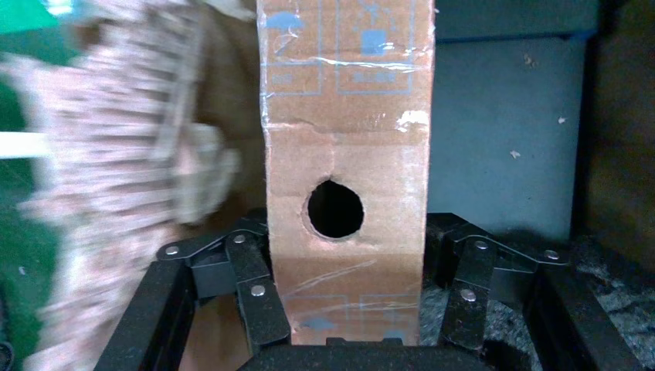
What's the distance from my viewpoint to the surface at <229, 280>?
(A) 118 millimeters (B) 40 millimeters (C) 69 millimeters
(A) 118 millimeters
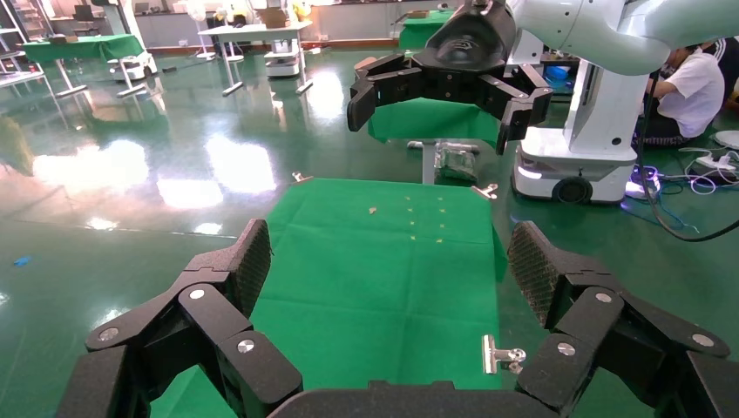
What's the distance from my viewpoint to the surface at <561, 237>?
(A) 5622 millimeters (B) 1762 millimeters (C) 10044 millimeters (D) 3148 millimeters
(B) 1762 millimeters
